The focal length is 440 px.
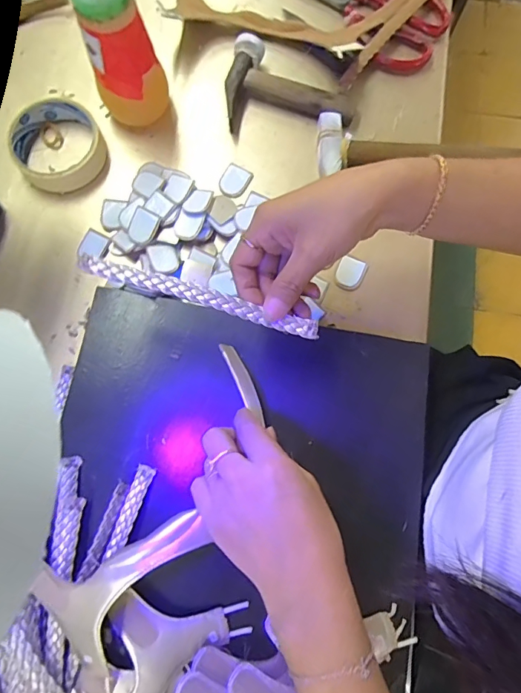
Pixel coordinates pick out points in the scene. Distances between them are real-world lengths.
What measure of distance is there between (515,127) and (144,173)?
1278mm

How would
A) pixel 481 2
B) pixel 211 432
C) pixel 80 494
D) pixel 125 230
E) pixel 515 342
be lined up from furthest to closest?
1. pixel 481 2
2. pixel 515 342
3. pixel 125 230
4. pixel 80 494
5. pixel 211 432

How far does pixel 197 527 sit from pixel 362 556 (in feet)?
0.473

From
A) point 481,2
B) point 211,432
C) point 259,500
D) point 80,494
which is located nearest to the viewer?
point 259,500

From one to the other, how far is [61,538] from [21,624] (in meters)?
0.060

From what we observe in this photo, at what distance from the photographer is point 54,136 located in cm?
44.5

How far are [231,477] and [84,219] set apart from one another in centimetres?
29.8

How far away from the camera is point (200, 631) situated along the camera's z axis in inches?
12.96

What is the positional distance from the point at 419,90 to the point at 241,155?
19.8cm

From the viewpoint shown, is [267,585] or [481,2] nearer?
[267,585]

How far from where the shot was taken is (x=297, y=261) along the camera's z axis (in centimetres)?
29.9

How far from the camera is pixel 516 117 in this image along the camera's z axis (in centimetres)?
127.4

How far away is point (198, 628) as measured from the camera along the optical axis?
1.083 ft

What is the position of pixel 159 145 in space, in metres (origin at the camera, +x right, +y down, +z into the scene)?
(-0.103, -0.204, 0.452)

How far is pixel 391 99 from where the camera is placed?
45.9 centimetres

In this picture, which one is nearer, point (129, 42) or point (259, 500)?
point (259, 500)

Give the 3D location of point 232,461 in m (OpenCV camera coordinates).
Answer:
(-0.018, 0.074, 0.282)

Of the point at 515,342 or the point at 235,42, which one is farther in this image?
the point at 515,342

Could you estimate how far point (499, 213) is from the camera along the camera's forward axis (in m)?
0.314

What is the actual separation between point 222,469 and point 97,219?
11.12 inches

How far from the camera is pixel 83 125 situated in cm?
44.6

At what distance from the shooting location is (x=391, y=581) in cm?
34.6

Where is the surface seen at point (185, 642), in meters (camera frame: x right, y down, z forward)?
(-0.056, 0.223, 0.327)
